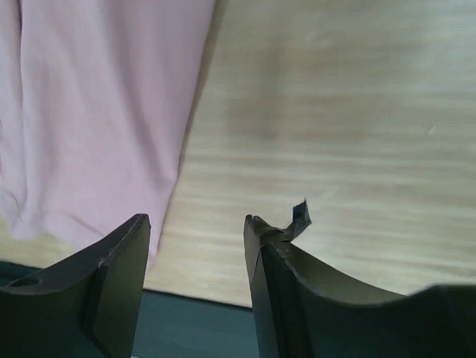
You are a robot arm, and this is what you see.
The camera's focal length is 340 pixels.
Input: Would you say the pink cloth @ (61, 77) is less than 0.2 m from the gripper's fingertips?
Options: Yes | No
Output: Yes
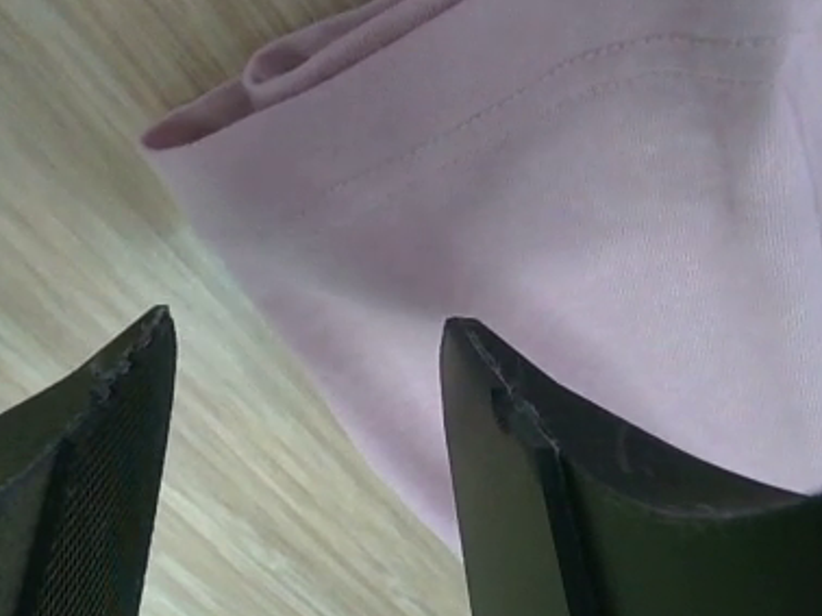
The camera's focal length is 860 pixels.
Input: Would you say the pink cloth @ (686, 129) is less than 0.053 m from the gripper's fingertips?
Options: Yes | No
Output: No
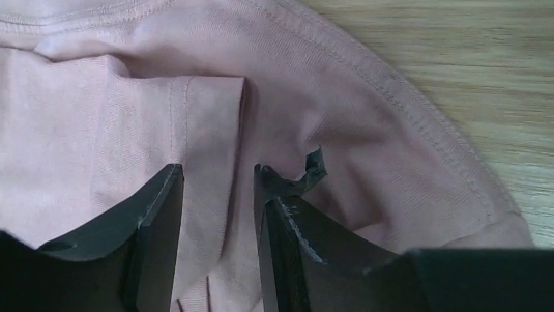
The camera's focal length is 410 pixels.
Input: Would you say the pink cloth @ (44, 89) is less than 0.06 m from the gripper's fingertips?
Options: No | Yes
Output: No
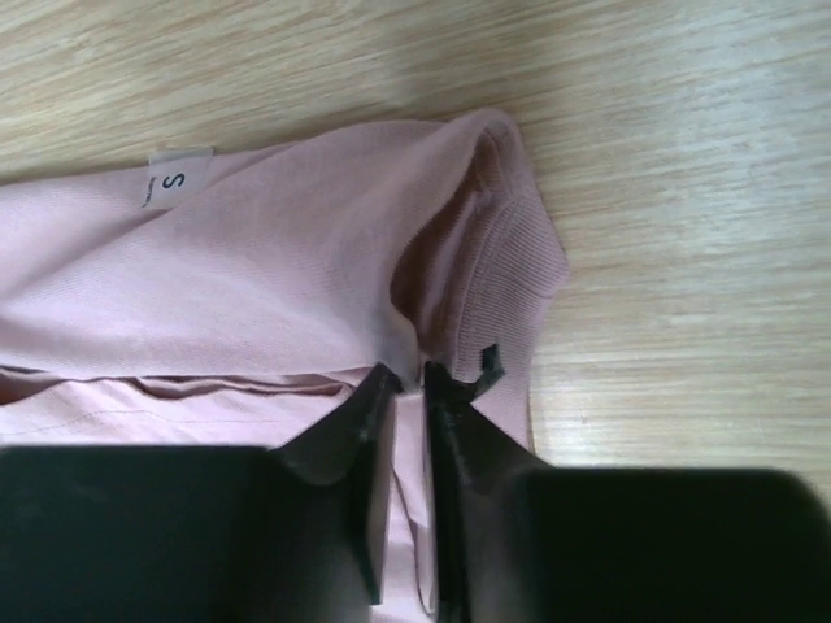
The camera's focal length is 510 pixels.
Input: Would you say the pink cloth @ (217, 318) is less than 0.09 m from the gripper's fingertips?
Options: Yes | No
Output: Yes
